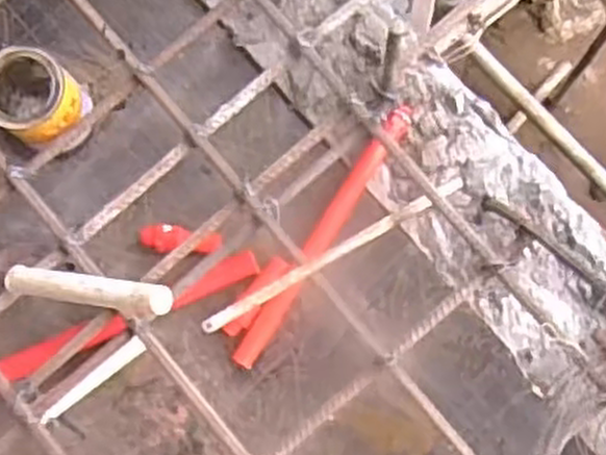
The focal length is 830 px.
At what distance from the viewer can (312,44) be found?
851 mm

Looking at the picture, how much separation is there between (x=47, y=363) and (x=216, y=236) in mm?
204

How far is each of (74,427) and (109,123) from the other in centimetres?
32.7

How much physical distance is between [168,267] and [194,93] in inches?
8.30

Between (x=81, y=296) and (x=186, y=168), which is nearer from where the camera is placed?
(x=81, y=296)

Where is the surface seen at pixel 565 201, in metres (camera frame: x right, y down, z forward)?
(0.276, -0.027, 0.862)

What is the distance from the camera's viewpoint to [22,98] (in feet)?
2.98

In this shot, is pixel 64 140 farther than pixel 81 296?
Yes

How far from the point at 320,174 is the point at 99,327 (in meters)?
0.27

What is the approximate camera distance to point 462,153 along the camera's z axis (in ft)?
2.84

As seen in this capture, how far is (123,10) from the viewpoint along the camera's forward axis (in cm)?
93.8

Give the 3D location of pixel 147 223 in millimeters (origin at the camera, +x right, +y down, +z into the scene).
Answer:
(-166, -4, 892)

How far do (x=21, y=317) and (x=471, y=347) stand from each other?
1.535 ft

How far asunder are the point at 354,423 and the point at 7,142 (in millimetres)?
463

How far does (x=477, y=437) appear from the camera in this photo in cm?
81.5

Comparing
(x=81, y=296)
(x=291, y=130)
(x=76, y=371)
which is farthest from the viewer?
(x=291, y=130)

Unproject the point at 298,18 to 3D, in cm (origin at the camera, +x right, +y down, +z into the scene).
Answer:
(-0.5, -22.8, 90.3)

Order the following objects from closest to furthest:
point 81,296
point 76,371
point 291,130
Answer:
point 81,296 < point 76,371 < point 291,130

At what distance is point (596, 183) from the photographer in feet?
7.42

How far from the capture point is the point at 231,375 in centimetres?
85.9

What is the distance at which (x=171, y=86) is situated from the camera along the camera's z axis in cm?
91.2

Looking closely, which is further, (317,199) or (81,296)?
(317,199)

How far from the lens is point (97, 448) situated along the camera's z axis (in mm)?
860
